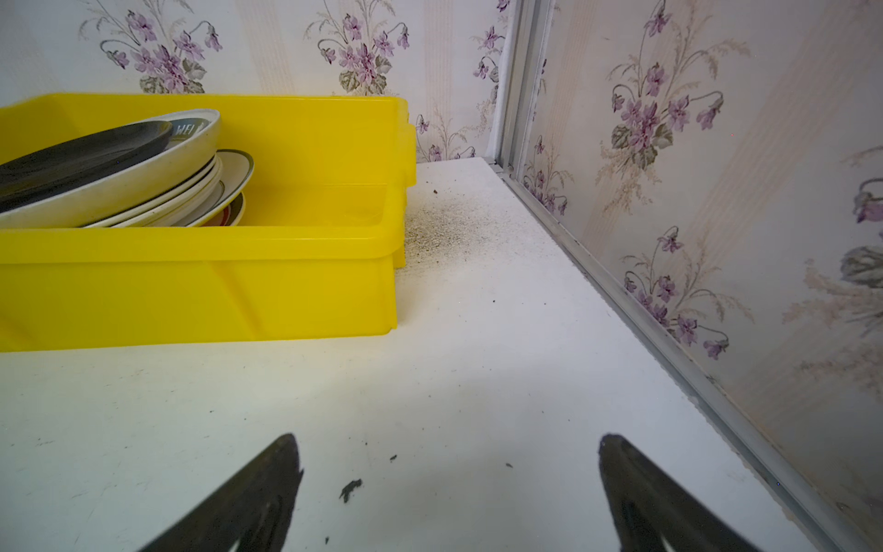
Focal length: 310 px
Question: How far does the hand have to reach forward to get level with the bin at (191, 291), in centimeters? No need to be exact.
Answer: The forward distance from the fingertips along the gripper's axis to the bin at (191, 291) is 10 cm.

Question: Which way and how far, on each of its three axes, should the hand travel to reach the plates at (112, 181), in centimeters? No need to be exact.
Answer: From the current fingertip position, the plates at (112, 181) are reached by moving 21 cm to the left, 5 cm up and 14 cm forward.

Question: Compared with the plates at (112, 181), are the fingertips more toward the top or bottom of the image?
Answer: The fingertips are nearer the bottom of the image than the plates at (112, 181).

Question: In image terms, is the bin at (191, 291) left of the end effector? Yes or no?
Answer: Yes

